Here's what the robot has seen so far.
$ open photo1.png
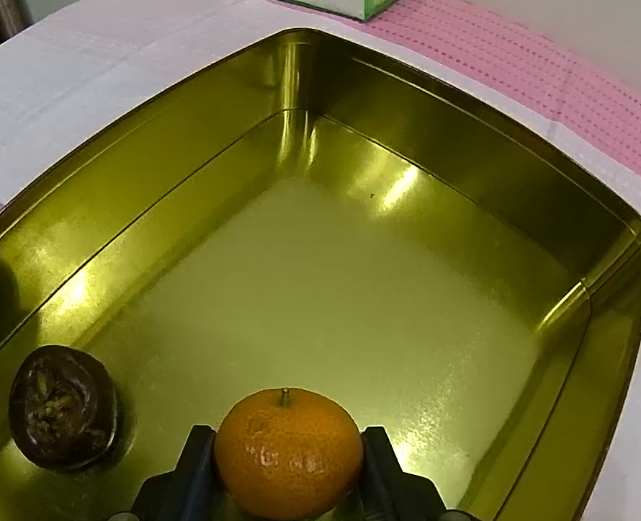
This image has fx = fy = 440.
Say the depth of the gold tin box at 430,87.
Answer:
166 mm
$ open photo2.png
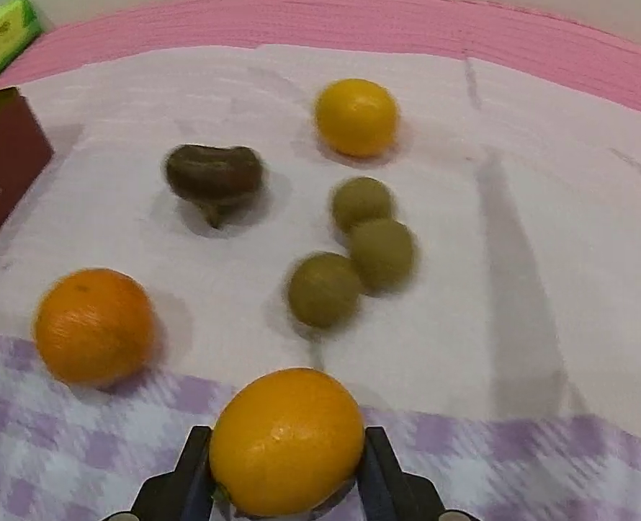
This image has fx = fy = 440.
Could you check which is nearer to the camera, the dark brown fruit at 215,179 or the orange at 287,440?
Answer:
the orange
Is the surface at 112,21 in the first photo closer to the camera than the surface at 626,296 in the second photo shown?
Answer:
no
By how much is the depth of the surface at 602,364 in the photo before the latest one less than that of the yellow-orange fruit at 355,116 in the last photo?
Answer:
67 mm
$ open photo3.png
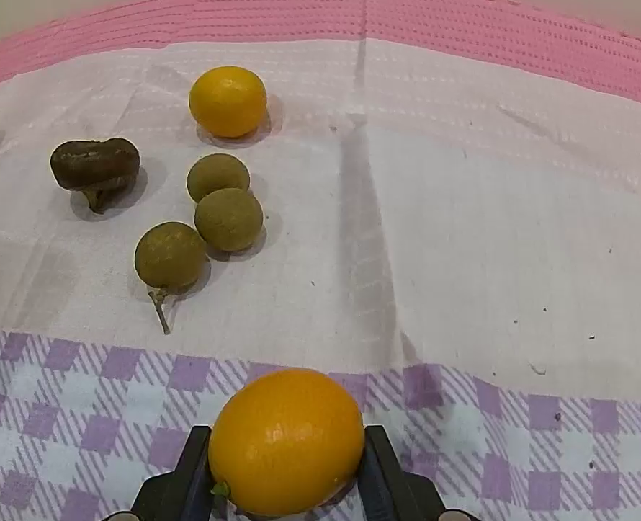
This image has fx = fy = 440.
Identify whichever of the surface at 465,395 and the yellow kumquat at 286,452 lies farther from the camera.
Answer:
the surface at 465,395
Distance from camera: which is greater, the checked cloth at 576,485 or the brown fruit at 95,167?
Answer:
the brown fruit
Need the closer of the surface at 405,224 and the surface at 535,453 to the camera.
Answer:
the surface at 535,453
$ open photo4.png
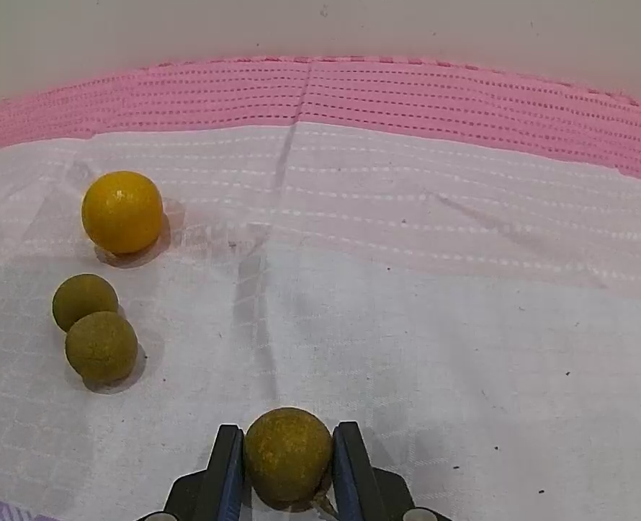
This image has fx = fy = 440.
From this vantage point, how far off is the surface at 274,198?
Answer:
213 mm
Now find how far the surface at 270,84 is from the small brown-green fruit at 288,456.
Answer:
302 mm
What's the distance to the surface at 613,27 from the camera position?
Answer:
327 mm
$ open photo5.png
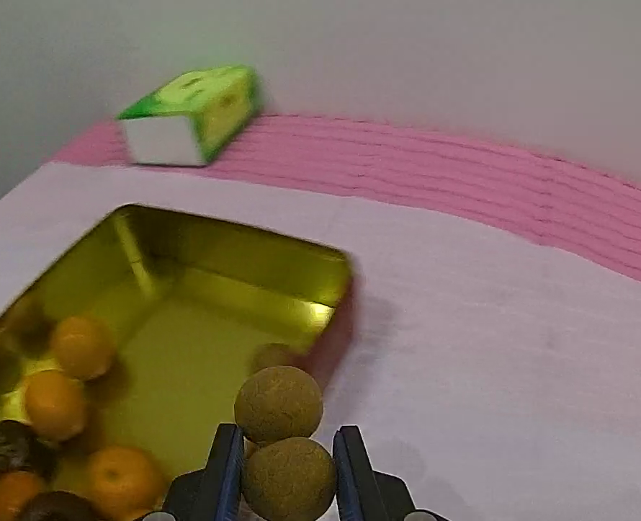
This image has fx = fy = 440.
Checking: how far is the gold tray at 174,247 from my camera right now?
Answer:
288 mm
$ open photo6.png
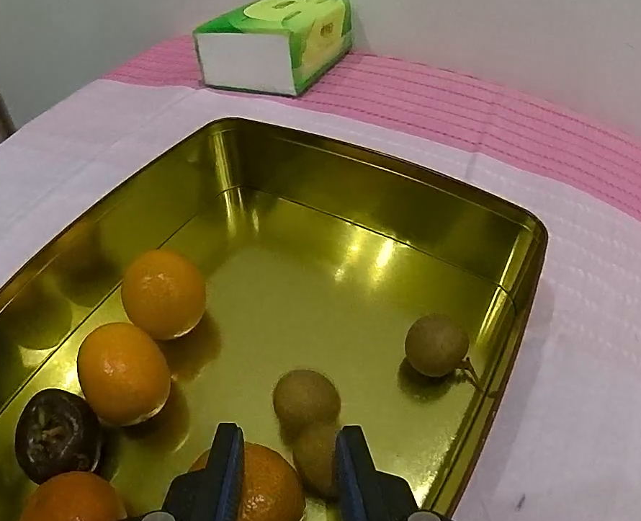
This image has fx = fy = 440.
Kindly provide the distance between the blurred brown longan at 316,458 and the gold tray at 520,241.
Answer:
121 mm
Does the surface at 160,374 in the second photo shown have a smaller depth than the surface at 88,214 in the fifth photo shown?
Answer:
yes
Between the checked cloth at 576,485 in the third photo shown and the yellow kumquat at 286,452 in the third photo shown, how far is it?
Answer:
98 mm
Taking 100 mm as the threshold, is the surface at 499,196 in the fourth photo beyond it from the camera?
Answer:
yes
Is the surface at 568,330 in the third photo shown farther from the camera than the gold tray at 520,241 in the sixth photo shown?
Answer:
no
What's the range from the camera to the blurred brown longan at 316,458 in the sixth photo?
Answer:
131 mm
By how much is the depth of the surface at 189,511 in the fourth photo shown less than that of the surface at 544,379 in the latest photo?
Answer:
94 mm
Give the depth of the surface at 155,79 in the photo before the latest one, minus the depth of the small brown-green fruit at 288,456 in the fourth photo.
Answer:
419 mm
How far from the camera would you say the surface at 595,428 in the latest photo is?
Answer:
152 mm
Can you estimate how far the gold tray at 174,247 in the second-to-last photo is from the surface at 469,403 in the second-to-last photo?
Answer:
208 mm
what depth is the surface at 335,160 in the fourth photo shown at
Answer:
240 mm
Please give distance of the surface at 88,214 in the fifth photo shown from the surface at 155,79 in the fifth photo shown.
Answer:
246 mm
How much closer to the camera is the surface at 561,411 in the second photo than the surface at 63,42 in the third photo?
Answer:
225 mm
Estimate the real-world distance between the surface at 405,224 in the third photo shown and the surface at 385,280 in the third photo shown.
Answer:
37 mm
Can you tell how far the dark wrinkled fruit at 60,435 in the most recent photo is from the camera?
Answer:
131 mm
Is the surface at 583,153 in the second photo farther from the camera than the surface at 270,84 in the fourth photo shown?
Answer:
no
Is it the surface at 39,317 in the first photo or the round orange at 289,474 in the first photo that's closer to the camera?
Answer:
the round orange at 289,474 in the first photo
